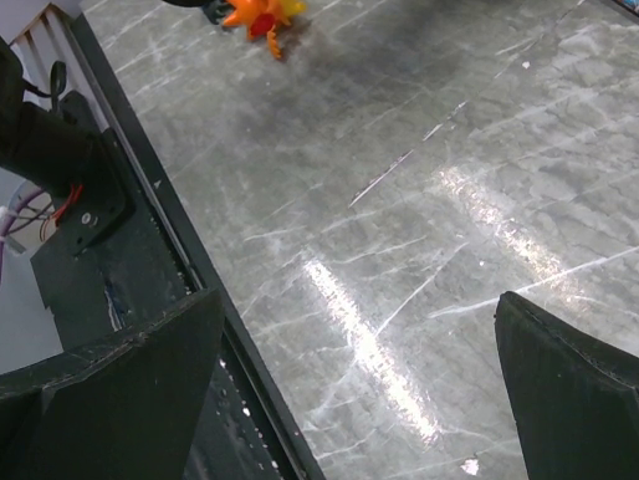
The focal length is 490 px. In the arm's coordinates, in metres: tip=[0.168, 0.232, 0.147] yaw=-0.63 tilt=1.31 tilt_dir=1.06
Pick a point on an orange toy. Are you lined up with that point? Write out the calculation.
Orange toy: pixel (265, 8)
Where the gripper would land if it went straight down: (467, 367)
Gap right in the image ~ -0.135 m
Gap up in the image ~ 0.285 m
Image right, in the arm's axes = (cos(yaw), sin(yaw)) = (cos(-0.63), sin(-0.63)) = (0.808, -0.589)
Image up, in the arm's axes = (-sin(yaw), cos(yaw)) = (0.589, 0.808)
Move = gap right * image right + gap up * image up = -0.135 * (0.808, -0.589) + 0.285 * (0.589, 0.808) = (0.059, 0.310) m
Goal = tip + move = (0.168, 0.232) + (0.059, 0.310) = (0.227, 0.542) m
Distance to move = sqrt(0.059**2 + 0.310**2) = 0.316 m
Lined up (within 0.02 m)? 0.316 >= 0.02, so no
